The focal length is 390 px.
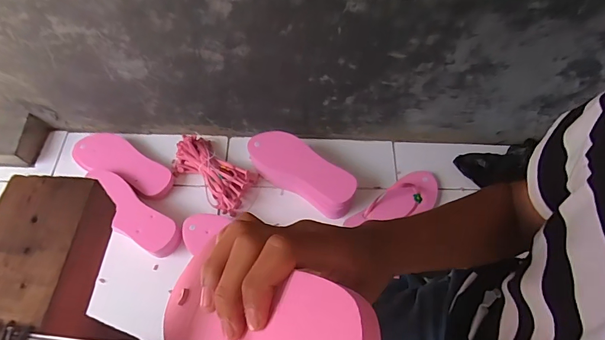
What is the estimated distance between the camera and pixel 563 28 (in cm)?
62.7

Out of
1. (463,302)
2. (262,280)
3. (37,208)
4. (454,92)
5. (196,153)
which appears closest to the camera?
(262,280)

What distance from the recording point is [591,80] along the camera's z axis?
71.2 centimetres

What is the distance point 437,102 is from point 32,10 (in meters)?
0.759

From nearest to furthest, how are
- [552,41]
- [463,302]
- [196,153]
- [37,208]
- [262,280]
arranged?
[262,280] < [37,208] < [463,302] < [552,41] < [196,153]

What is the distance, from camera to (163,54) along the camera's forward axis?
727 mm

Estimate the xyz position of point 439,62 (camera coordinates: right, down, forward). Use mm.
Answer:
(250, -196, 704)

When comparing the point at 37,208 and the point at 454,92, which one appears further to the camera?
the point at 454,92

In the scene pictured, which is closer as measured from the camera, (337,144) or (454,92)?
(454,92)

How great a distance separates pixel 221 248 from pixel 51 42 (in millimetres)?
692

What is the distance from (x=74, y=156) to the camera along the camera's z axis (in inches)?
34.24

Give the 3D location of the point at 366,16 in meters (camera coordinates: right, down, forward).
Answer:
(0.105, -0.251, 0.630)

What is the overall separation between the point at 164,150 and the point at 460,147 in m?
0.695

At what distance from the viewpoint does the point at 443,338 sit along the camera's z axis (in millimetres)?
447

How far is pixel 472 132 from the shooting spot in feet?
2.878

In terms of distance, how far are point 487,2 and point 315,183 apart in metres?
0.428

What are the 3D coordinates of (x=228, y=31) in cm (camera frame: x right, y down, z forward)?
(-12.9, -24.1, 67.1)

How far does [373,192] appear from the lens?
851 millimetres

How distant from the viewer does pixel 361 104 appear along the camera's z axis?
2.665 feet

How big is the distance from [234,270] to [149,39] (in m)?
0.617

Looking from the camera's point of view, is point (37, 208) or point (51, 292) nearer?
point (51, 292)

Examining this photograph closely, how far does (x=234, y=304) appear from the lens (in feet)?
0.671

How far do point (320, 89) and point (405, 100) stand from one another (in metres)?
0.176
